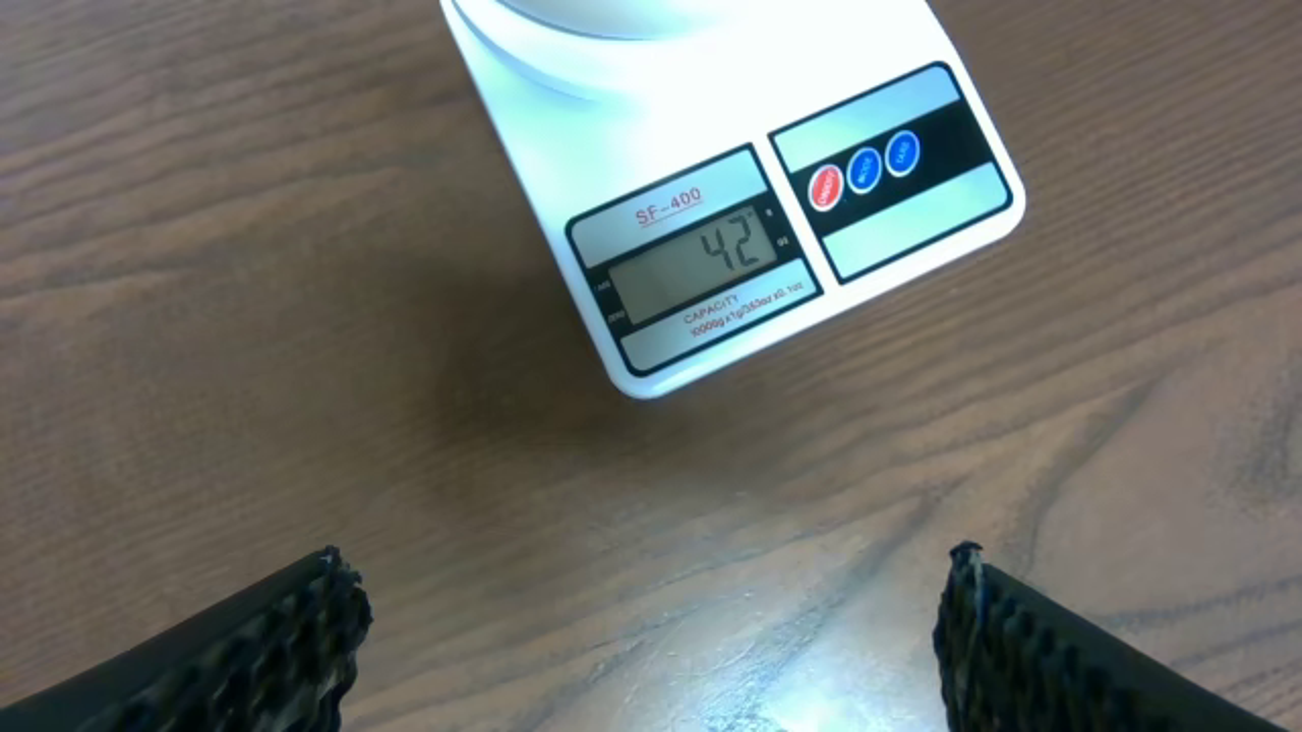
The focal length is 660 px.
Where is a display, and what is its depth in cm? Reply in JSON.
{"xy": [721, 251], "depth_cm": 21.2}
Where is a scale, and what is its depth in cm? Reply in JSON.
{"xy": [757, 153], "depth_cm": 21.6}
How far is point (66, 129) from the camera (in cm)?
24.0
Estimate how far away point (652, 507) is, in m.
0.214
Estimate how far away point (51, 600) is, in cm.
20.9
